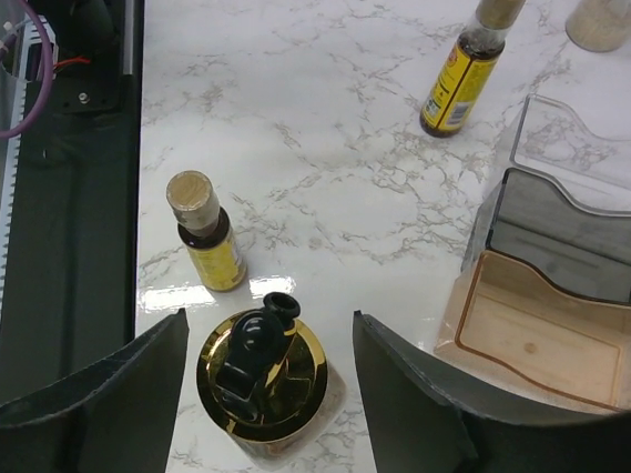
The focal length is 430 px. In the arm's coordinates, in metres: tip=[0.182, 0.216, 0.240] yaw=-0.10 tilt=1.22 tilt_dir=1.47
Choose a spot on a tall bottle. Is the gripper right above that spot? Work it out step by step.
Tall bottle: pixel (479, 44)
Going straight down, the gripper lands at: (274, 388)
Gap right in the image: about 0.164 m
Gap up in the image: about 0.248 m
Image right, in the arm's axes = (cos(yaw), sin(yaw)) = (cos(-0.10), sin(-0.10)) = (0.995, -0.100)
Image up, in the arm's axes = (-sin(yaw), cos(yaw)) = (0.100, 0.995)
Move = gap right * image right + gap up * image up = 0.164 * (0.995, -0.100) + 0.248 * (0.100, 0.995) = (0.188, 0.230) m
New position = tip + move = (0.182, 0.216) + (0.188, 0.230) = (0.370, 0.446) m
Distance to move = sqrt(0.188^2 + 0.230^2) = 0.297 m
Lined up (within 0.02 m)? 0.297 >= 0.02, so no
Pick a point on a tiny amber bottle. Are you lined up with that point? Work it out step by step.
Tiny amber bottle: pixel (205, 232)
Going straight down, the gripper lands at: (274, 388)
Gap right in the image: about -0.044 m
Gap up in the image: about 0.089 m
Image right, in the arm's axes = (cos(yaw), sin(yaw)) = (cos(-0.10), sin(-0.10)) = (0.995, -0.100)
Image up, in the arm's axes = (-sin(yaw), cos(yaw)) = (0.100, 0.995)
Move = gap right * image right + gap up * image up = -0.044 * (0.995, -0.100) + 0.089 * (0.100, 0.995) = (-0.035, 0.093) m
New position = tip + move = (0.182, 0.216) + (-0.035, 0.093) = (0.147, 0.309) m
Distance to move = sqrt((-0.035)^2 + 0.093^2) = 0.099 m
Lined up (within 0.02 m)? 0.099 >= 0.02, so no
